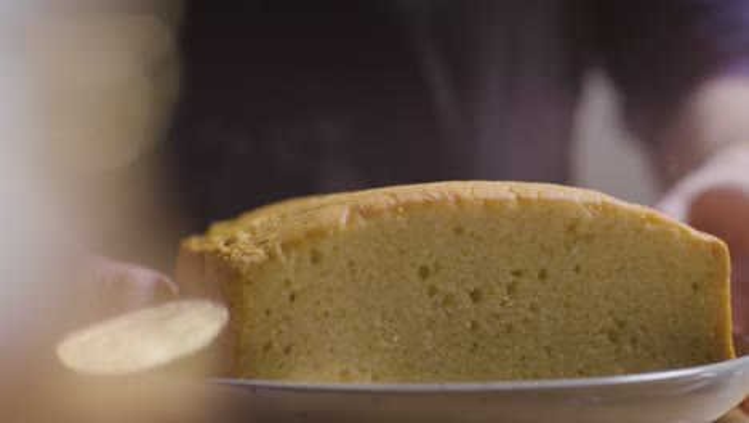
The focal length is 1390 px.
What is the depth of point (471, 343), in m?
0.46
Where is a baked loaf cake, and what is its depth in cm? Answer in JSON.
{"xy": [464, 287], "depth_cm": 45.8}
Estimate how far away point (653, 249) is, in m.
0.47
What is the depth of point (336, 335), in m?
0.45
